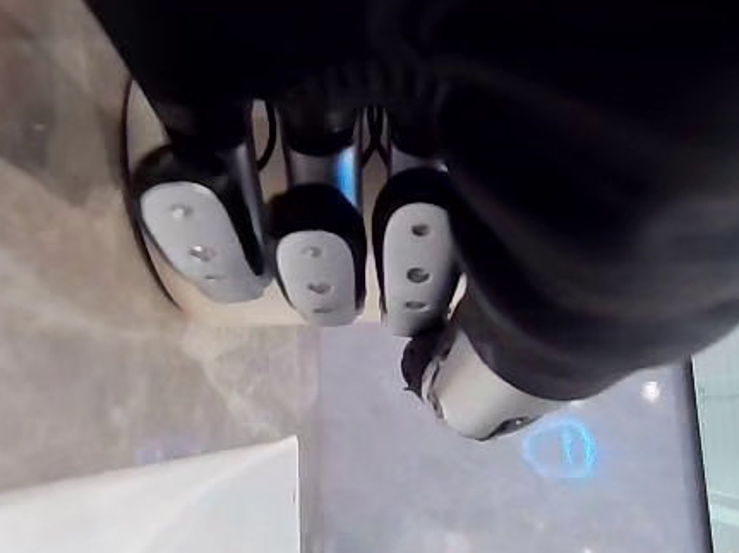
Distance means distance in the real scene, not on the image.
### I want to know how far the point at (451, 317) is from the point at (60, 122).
The distance is about 92 mm.

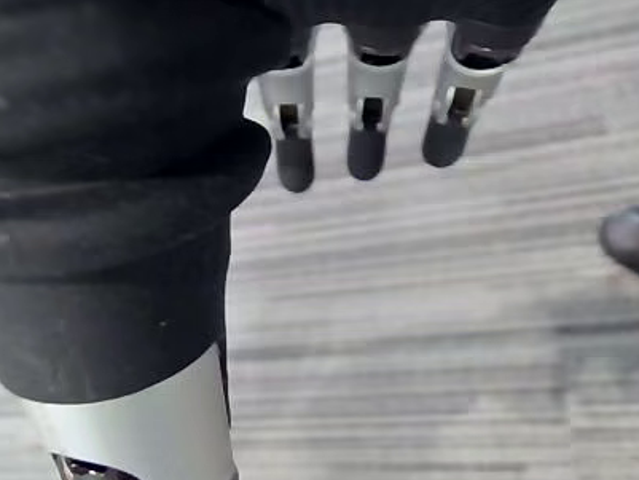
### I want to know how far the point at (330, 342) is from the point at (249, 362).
The distance is about 108 mm.

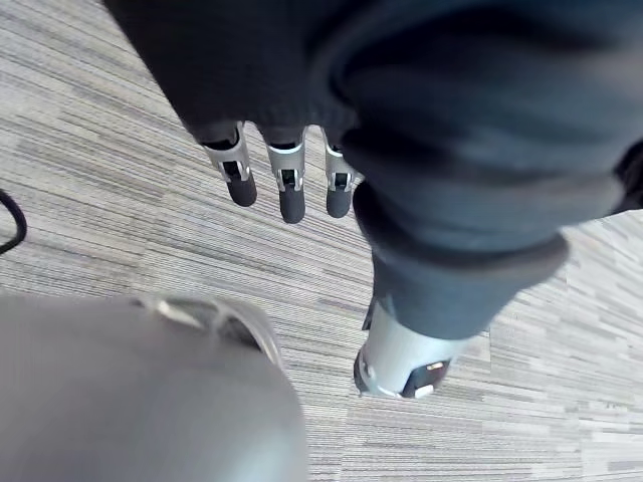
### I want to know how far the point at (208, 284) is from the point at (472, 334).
The distance is about 536 mm.

